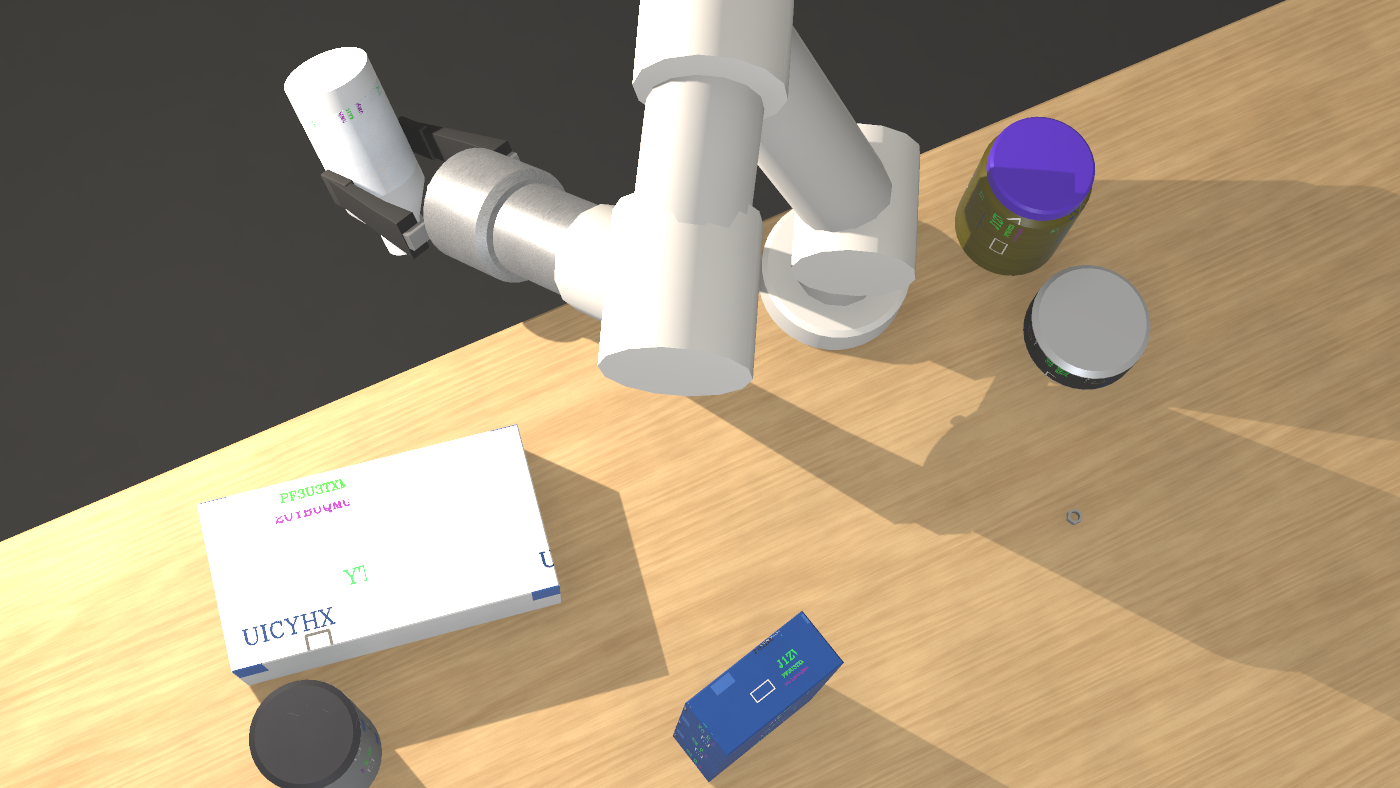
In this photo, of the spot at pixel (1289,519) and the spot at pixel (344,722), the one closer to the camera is the spot at pixel (344,722).
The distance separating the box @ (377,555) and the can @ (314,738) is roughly 14.0 cm.
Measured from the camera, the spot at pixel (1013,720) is 121.8 cm away.
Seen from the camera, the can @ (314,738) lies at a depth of 106.9 cm.
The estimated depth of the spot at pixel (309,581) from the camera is 115.7 cm.
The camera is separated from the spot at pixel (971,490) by 126.4 cm.
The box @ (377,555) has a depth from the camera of 116.5 cm.
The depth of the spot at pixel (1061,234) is 124.8 cm.
